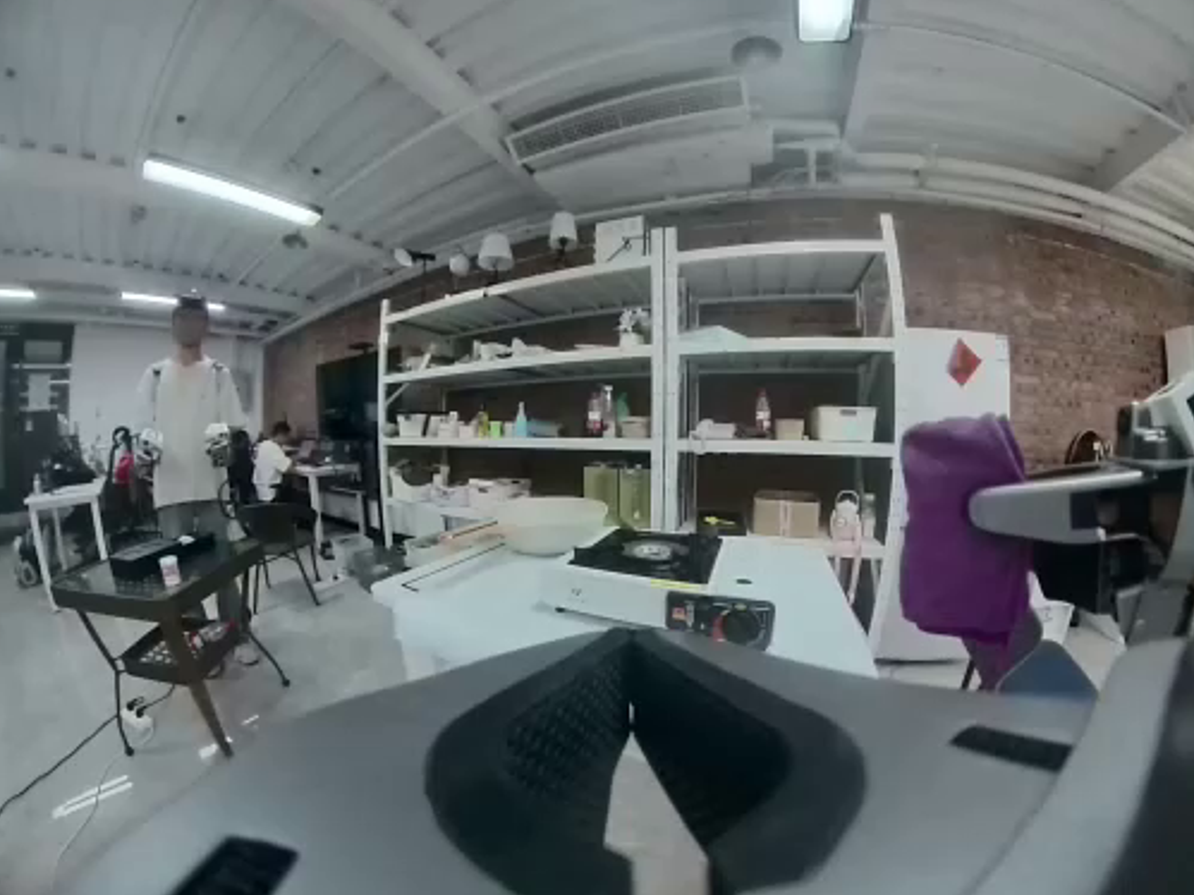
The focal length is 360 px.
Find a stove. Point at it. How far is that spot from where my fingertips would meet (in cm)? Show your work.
Where the fingertips would meet: pixel (644, 625), depth ≈ 11.0 cm
Stove: pixel (625, 575), depth ≈ 50.0 cm
Ahead = object depth - fingertip depth = 50.0 - 11.0 = 39.0 cm
Right of the fingertips ≈ 0.0 cm
Down from the fingertips ≈ 11.3 cm
Straight-line distance = √(ahead² + right² + down²) = √(39.0² + 0.0² + 11.3²) = 40.6 cm
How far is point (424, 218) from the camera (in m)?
2.59
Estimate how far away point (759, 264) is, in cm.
153.6
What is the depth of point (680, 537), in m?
0.66
